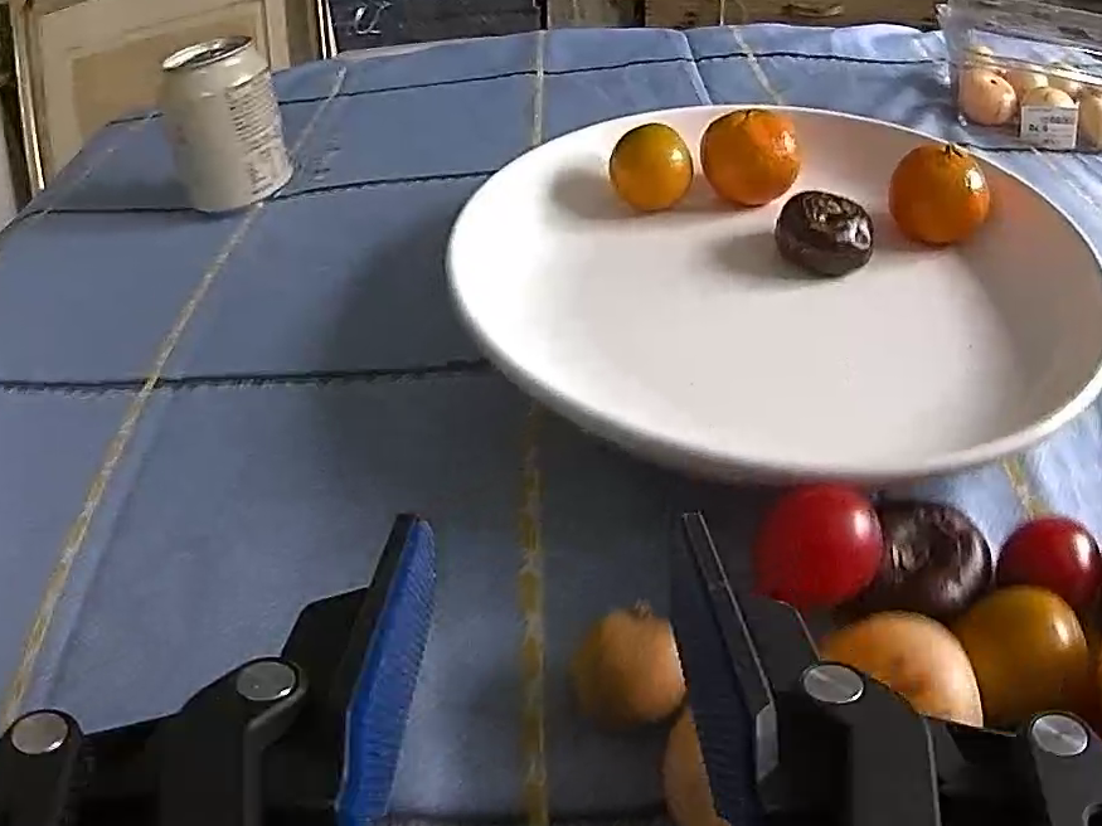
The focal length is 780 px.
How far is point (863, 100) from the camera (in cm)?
47.5
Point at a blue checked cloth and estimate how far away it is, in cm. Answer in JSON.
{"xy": [153, 428], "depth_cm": 26.6}
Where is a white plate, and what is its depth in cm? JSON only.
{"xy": [670, 331], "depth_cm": 28.2}
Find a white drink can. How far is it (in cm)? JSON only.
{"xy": [222, 116], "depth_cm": 37.0}
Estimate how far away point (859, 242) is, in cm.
29.4
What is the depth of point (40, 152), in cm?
123.6
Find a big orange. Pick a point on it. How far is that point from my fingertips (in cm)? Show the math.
Where the fingertips would meet: at (551, 542), depth ≈ 13.1 cm
Big orange: at (747, 150), depth ≈ 32.9 cm
Ahead = object depth − fingertip depth = 32.9 − 13.1 = 19.8 cm
Right of the fingertips ≈ 8.6 cm
Down from the fingertips ≈ -11.9 cm
Total distance = √(ahead² + right² + down²) = √(19.8² + 8.6² + (-11.9)²) = 24.6 cm
